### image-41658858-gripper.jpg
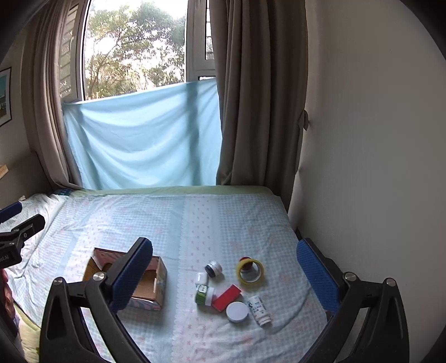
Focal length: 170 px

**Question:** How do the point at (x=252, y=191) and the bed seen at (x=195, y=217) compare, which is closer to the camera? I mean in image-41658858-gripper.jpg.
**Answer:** The bed seen at (x=195, y=217)

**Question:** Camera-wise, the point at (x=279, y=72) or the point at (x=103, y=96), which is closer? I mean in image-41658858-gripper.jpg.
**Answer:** The point at (x=279, y=72)

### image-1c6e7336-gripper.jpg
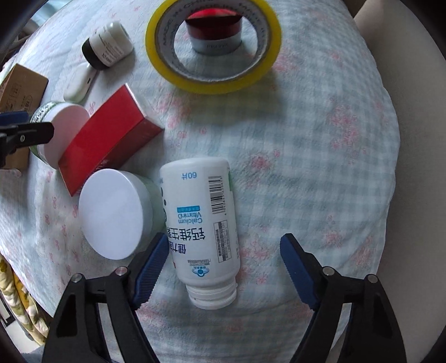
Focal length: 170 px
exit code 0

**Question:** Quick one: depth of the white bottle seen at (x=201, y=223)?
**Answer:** 10.4 centimetres

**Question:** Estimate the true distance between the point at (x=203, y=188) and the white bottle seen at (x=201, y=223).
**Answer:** 2.2 centimetres

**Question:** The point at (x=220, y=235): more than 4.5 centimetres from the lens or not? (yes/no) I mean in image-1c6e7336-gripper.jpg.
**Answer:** Yes

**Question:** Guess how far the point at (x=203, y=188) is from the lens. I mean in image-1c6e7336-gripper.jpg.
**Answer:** 10.6 centimetres

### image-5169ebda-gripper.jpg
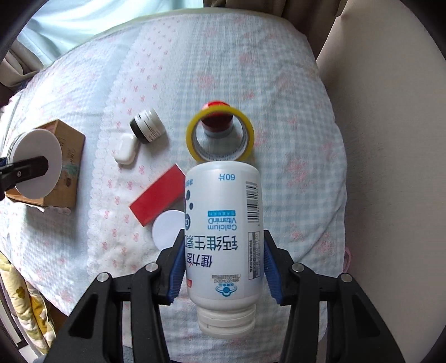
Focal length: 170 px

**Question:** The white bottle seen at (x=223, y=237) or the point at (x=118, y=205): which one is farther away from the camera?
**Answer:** The point at (x=118, y=205)

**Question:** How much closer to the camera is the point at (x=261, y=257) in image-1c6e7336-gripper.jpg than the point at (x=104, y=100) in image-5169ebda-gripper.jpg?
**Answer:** 15.4 centimetres

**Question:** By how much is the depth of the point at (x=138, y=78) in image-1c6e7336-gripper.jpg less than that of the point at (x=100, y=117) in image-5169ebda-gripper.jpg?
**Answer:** 16.1 centimetres

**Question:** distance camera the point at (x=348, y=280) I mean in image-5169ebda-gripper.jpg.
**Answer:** 5.8 centimetres

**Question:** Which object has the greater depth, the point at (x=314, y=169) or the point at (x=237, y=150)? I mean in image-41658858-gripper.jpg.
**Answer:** The point at (x=237, y=150)

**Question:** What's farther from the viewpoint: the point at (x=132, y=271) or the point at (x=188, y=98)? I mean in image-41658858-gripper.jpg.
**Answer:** The point at (x=188, y=98)

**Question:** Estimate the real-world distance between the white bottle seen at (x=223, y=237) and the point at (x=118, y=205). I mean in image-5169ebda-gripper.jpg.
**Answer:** 28.9 centimetres

